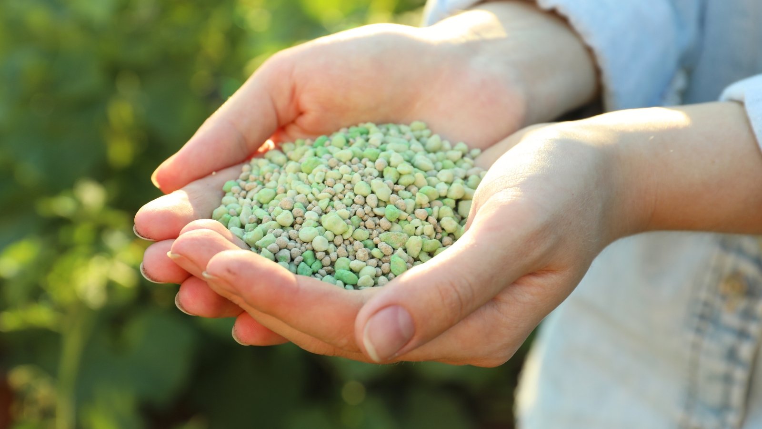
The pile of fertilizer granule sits 0.341 meters from the camera.
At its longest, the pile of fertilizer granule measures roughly 0.088 meters.
